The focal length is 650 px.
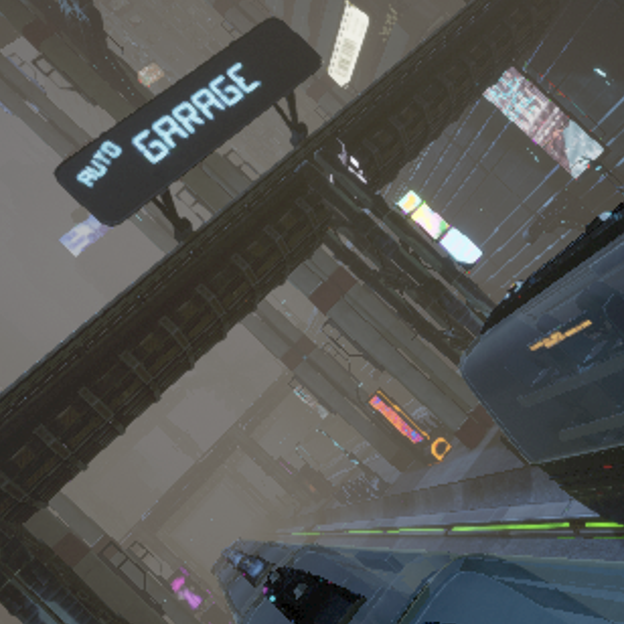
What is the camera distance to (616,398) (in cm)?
1285

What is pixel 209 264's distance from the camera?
18.5m

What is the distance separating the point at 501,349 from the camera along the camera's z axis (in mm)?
14230

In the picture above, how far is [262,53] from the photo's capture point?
60.1 feet

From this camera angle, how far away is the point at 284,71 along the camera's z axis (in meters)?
18.2

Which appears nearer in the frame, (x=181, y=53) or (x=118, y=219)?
(x=118, y=219)

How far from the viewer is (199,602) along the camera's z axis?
50.4 m

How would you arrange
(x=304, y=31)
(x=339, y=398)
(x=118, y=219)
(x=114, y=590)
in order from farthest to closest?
(x=304, y=31) > (x=339, y=398) > (x=114, y=590) > (x=118, y=219)

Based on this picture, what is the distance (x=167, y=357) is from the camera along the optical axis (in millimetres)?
17907

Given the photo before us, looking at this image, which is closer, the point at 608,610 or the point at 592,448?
the point at 592,448

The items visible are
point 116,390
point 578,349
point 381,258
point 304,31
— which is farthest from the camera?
point 304,31

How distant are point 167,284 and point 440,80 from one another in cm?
1164

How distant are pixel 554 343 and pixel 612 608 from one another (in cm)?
692

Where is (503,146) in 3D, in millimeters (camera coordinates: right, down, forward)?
(9915, -8375, 32418)

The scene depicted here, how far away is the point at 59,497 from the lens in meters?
35.2

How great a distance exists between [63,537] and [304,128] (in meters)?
17.5

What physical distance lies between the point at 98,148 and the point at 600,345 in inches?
495

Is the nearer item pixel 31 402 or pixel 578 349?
pixel 578 349

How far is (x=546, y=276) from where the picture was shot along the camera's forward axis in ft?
35.3

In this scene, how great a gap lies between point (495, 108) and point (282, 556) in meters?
23.0

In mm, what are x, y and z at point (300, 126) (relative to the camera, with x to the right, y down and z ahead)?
(-197, -5274, 18811)

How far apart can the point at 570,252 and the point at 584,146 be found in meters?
21.6

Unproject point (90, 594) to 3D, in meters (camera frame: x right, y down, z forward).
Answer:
(-5.93, 7.76, 18.22)
